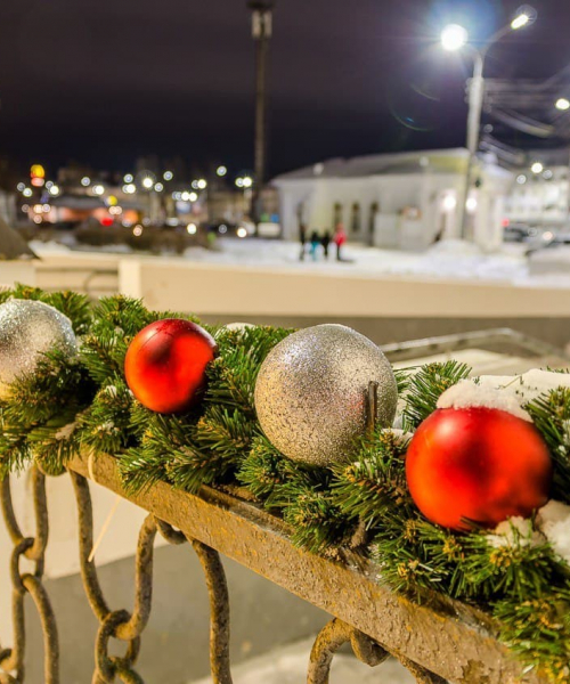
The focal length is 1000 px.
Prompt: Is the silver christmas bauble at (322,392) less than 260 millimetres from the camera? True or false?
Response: false

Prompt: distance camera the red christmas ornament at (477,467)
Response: around 608 millimetres

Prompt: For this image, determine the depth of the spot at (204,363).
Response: around 670 millimetres

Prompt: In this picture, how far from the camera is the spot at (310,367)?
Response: around 640 millimetres

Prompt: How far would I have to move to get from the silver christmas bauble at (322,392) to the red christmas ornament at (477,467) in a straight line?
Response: around 107 millimetres

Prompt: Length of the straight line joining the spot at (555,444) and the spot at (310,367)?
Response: around 158 millimetres

